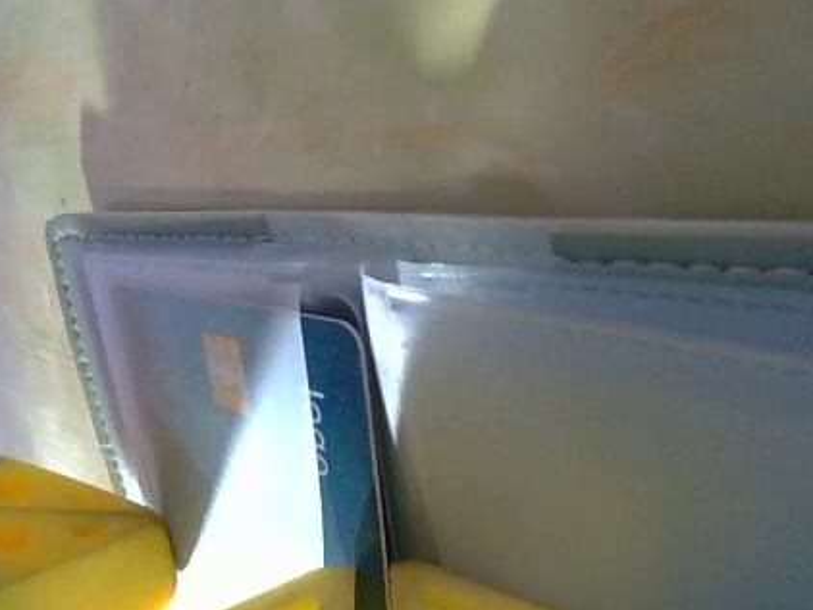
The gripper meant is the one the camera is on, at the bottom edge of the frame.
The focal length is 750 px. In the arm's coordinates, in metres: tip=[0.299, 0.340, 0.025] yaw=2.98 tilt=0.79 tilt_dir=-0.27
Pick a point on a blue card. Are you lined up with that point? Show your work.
Blue card: pixel (334, 432)
Spot straight below the gripper: (426, 562)
Gap right in the picture ≈ -0.007 m
Gap up in the picture ≈ 0.021 m
Picture right, in the arm's axes = (cos(yaw), sin(yaw)) = (cos(2.98), sin(2.98)) = (-0.987, 0.161)
Picture up, in the arm's axes = (-sin(yaw), cos(yaw)) = (-0.161, -0.987)
Move = gap right * picture right + gap up * picture up = -0.007 * (-0.987, 0.161) + 0.021 * (-0.161, -0.987) = (0.004, -0.022) m
Goal = tip + move = (0.299, 0.340) + (0.004, -0.022) = (0.303, 0.318) m
Distance to move = sqrt(0.004^2 + (-0.022)^2) = 0.022 m
Lined up (within 0.02 m)? 0.022 >= 0.02, so no
